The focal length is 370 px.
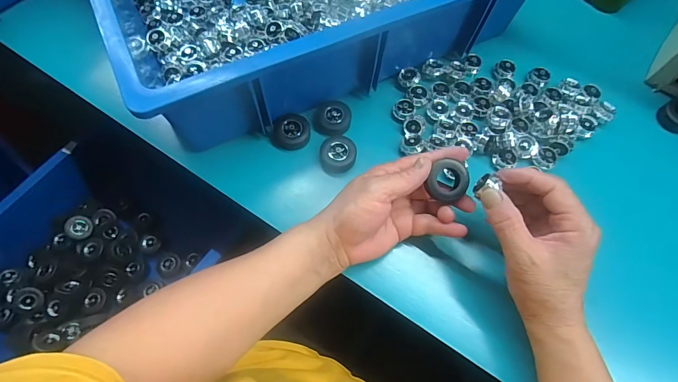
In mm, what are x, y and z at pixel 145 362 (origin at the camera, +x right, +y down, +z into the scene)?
(-136, 121, 258)

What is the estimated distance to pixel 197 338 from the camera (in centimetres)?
27.4

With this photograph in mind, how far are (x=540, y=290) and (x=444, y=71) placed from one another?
0.269 metres

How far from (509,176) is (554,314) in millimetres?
109

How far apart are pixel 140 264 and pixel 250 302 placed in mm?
370

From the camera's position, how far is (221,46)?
40.5 centimetres

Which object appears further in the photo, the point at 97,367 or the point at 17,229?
the point at 17,229

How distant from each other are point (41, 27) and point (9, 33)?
1.37 inches

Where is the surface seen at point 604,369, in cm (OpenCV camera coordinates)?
(19.6, 13.2, 27.1)

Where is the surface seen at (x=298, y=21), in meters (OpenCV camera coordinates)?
(-0.048, -0.198, 0.430)

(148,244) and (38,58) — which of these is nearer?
(38,58)

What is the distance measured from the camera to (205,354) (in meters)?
0.274

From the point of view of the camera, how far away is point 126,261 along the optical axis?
0.563 meters

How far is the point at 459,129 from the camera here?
40.1 cm

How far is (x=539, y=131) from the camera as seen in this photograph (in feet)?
1.320

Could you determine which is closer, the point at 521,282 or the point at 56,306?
the point at 521,282

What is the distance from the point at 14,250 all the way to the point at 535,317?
69.3 cm

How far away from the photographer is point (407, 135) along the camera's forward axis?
1.297ft

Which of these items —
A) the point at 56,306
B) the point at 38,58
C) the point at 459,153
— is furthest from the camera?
the point at 56,306

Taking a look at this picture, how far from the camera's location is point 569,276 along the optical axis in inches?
10.67

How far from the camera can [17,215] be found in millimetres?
532

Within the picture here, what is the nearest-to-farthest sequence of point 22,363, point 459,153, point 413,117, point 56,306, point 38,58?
point 22,363 < point 459,153 < point 413,117 < point 38,58 < point 56,306

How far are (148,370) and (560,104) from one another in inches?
18.95
